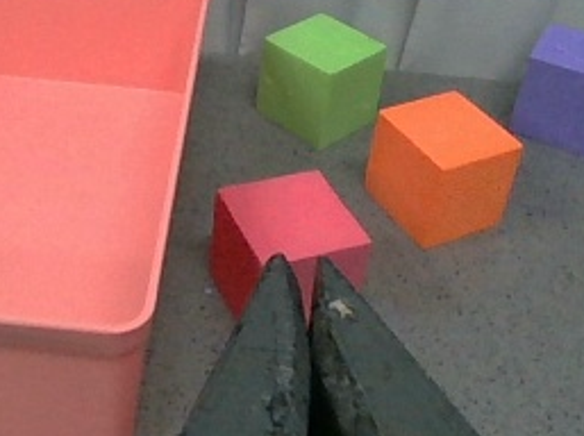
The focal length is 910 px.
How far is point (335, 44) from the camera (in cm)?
62.1
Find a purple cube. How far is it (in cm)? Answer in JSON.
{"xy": [576, 76], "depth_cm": 60.8}
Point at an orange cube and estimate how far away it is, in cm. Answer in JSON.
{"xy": [444, 162], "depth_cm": 50.9}
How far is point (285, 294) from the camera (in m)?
0.090
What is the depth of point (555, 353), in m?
0.477
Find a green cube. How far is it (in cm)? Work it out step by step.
Position in the image: (323, 66)
Edges: (294, 132), (346, 26)
Span in pixels = sqrt((346 - 294)^2 + (132 - 26)^2) = 118 px
Actual span ≈ 8.3 cm
Distance from the camera = focal length * actual span / span in pixels = 910 * 8.3 / 118 = 64.0 cm
